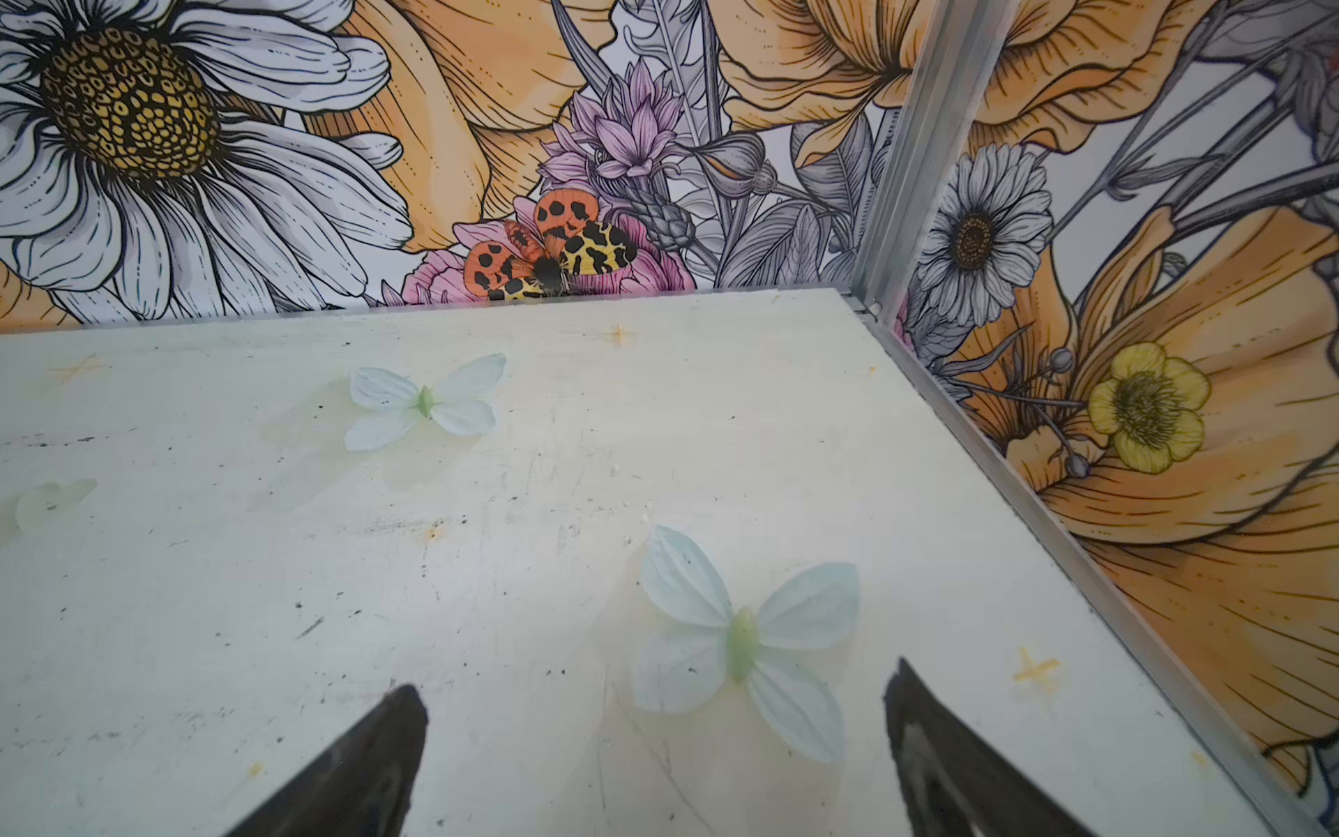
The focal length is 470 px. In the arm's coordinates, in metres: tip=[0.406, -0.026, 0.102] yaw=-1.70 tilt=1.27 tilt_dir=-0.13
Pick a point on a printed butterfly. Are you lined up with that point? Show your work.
Printed butterfly: pixel (583, 245)
Spot straight below the gripper: (651, 814)
Gap right in the picture ≈ -0.061 m
Gap up in the picture ≈ 0.377 m
Picture right, in the arm's axes = (cos(yaw), sin(yaw)) = (cos(-1.70), sin(-1.70)) = (-0.129, -0.992)
Picture up, in the arm's axes = (-sin(yaw), cos(yaw)) = (0.992, -0.129)
Move = gap right × picture right + gap up × picture up = -0.061 × (-0.129, -0.992) + 0.377 × (0.992, -0.129) = (0.382, 0.012) m
Goal = tip + move = (0.406, -0.026) + (0.382, 0.012) = (0.788, -0.014) m
Length of the move = √(0.382² + 0.012²) = 0.382 m
Lined up (within 0.02 m)? 0.382 ≥ 0.02, so no
